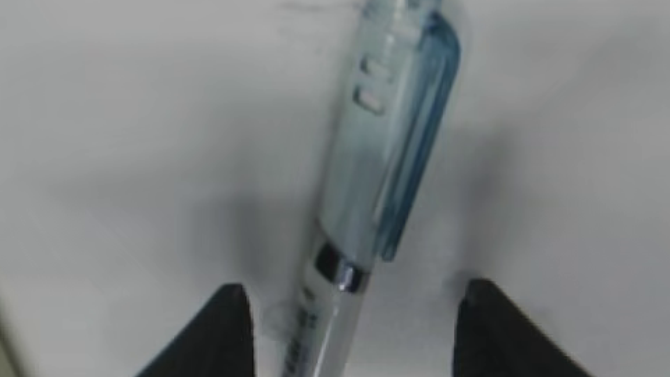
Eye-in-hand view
[request] In this image, is the blue pen less than 10 millimeters from the tips of the fingers?
[reply] No
